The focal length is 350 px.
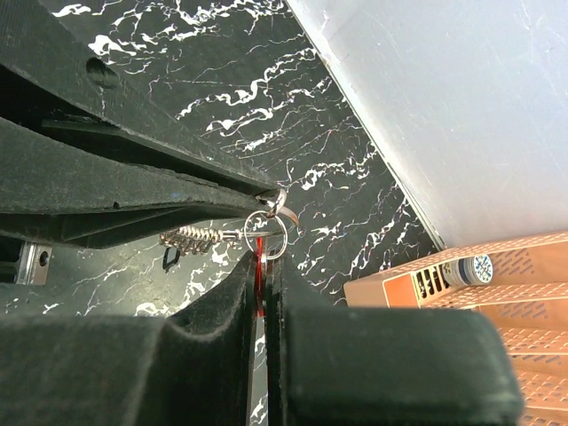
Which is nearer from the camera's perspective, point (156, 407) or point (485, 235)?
point (156, 407)

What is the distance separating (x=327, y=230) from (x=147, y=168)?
473mm

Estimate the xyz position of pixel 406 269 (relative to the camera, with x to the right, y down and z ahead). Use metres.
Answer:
(0.201, 0.087, 0.573)

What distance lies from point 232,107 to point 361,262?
0.328 meters

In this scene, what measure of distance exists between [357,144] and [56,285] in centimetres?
51.5

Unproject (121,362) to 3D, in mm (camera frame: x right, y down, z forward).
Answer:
(-16, 14, 33)

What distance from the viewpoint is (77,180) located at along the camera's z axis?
0.089 metres

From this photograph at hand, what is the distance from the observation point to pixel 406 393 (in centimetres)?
3.2

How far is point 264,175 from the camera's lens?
0.146 metres

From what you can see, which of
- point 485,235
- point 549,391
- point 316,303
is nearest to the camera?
point 316,303

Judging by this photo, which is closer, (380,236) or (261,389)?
(261,389)

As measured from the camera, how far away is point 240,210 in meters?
0.141

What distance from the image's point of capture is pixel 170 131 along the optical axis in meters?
0.113

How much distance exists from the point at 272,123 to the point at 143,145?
1.549 ft

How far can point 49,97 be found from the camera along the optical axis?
84 mm

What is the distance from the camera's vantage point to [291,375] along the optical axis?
3.4cm

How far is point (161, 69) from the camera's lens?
0.485m

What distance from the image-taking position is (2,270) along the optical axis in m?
0.124

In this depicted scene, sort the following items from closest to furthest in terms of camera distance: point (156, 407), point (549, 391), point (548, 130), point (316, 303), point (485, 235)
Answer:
point (156, 407), point (316, 303), point (548, 130), point (549, 391), point (485, 235)

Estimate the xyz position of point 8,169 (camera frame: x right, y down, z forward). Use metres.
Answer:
(-0.060, -0.010, 0.075)

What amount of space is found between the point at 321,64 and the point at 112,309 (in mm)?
534

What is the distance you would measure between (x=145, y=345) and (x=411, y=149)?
69.4cm
